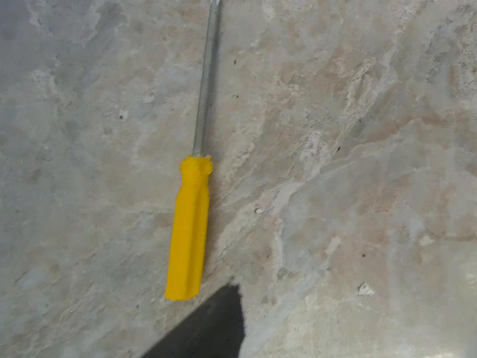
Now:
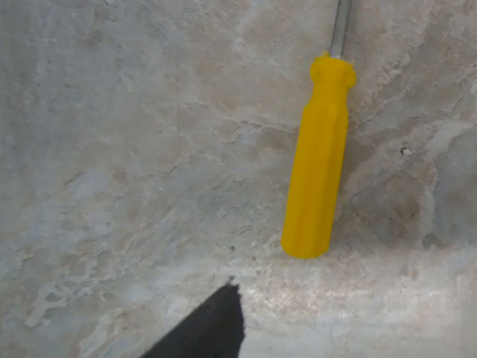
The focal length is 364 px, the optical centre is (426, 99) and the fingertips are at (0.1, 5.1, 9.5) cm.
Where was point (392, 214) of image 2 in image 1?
[252, 258]
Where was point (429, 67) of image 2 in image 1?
[269, 149]
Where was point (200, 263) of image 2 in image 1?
[114, 322]
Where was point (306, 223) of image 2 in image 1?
[178, 276]
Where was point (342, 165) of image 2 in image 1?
[207, 230]
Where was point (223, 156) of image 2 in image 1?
[127, 239]
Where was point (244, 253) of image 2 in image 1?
[146, 308]
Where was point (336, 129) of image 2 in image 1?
[197, 206]
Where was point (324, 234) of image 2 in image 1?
[193, 282]
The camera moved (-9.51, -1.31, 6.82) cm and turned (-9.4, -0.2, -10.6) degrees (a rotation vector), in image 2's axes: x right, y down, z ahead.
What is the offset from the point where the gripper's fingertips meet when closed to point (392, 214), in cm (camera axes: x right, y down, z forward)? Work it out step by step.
Match in image 1: (252, 258)
Lens distortion: small
Without the rotation = (252, 258) rotated by (9.4, 0.2, 10.6) degrees = (242, 159)
Shift in x = 242 − 392 = -150 px
Pixels from centre = 242 − 426 = -184 px
Depth = (focal length × move right − pixels from centre × move ahead) ÷ shift = (364 × (-9.51) − (-184) × 6.82) ÷ (-150) = (-3461.64 − (-1254.88)) ÷ (-150) = -2206.76 ÷ (-150) = 14.7 cm
Right of the camera ≈ -1.4 cm
Down from the camera ≈ 4.3 cm
From the fingertips = (right, down, depth) − fingertips = (-1.4, 4.3, 14.7) − (0.1, 5.1, 9.5) = (-1.5, -0.8, 5.2) cm
Would closing now pinch that exact spot? no
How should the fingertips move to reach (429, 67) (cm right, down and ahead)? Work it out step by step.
Match in image 1: (269, 149)
Lens distortion: small
Without the rotation = (269, 149) rotated by (9.4, 0.2, 10.6) degrees = (270, 60)
Shift in x = 270 − 429 = -159 px
Pixels from centre = 270 − 426 = -156 px
Depth = (focal length × move right − pixels from centre × move ahead) ÷ shift = (364 × (-9.51) − (-156) × 6.82) ÷ (-159) = (-3461.64 − (-1063.92)) ÷ (-159) = -2397.72 ÷ (-159) = 15.1 cm
Right of the camera = (x − centre x) × depth ÷ focal length = (429 − 426) × 15.1 ÷ 364 = 0.1 cm
Down from the camera = (y − centre y) × depth ÷ focal length = (67 − 99) × 15.1 ÷ 364 = -1.3 cm
From the fingertips = (right, down, depth) − fingertips = (0.1, -1.3, 15.1) − (0.1, 5.1, 9.5) = (0.0, -6.4, 5.6) cm
Would closing now pinch that exact spot? no
